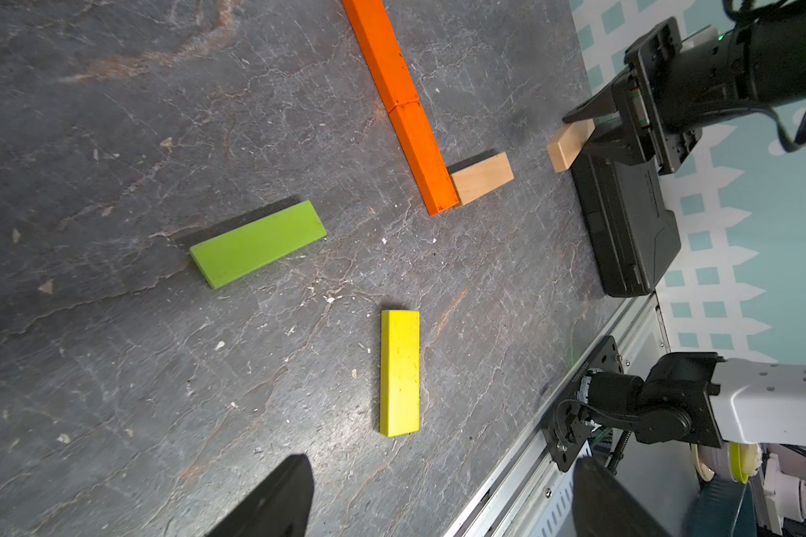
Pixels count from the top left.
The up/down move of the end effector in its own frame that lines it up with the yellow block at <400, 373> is 8.2 centimeters down.
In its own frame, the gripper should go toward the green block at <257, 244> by 11.1 centimeters to the left and 1.9 centimeters up.
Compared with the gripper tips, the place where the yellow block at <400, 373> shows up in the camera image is higher.
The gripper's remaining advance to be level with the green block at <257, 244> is 13.0 centimeters.
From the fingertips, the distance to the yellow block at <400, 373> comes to 16.3 centimeters.
